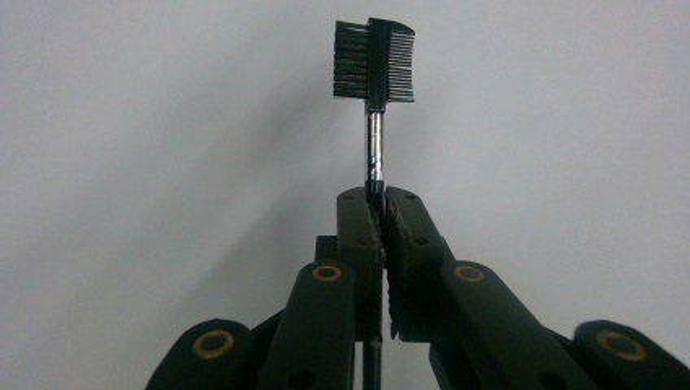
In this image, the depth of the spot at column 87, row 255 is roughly 6 inches.
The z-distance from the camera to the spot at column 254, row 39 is 6 inches.
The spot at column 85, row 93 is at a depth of 6 inches.
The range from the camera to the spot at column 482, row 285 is 3 inches.
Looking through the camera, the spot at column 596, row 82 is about 6 inches away.
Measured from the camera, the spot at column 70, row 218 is 6 inches away.
